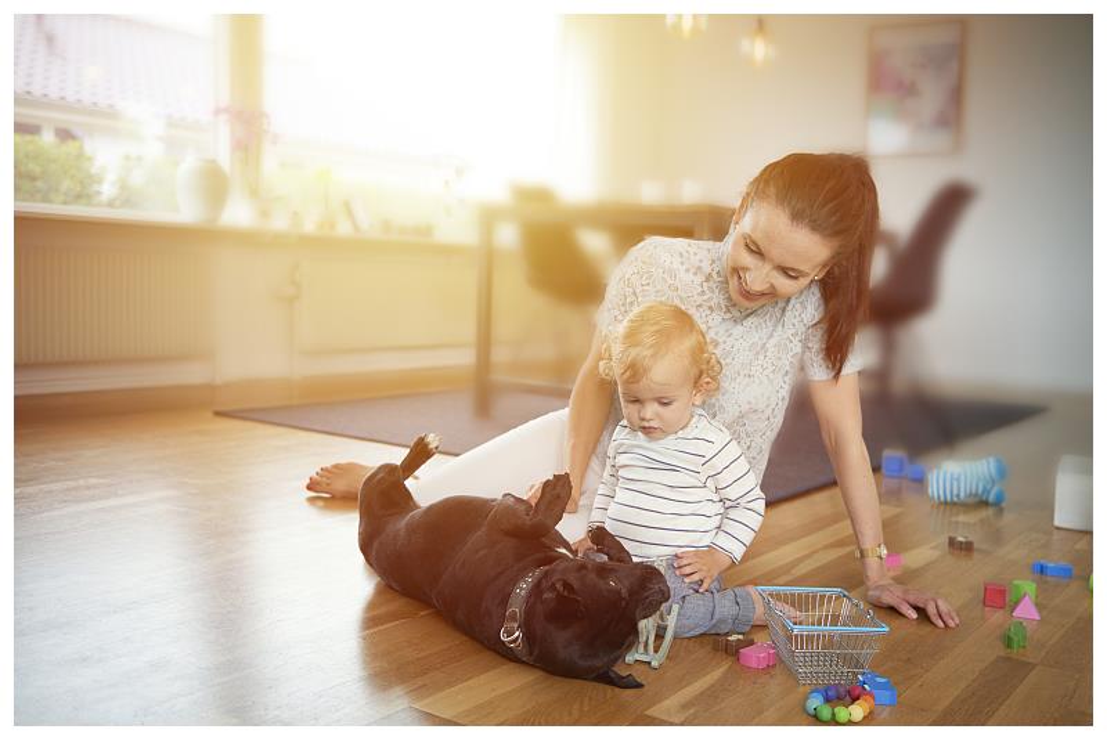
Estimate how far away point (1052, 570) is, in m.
2.04
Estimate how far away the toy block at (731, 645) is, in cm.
151.9
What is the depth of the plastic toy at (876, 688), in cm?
136.5
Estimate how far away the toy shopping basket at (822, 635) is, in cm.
143.9
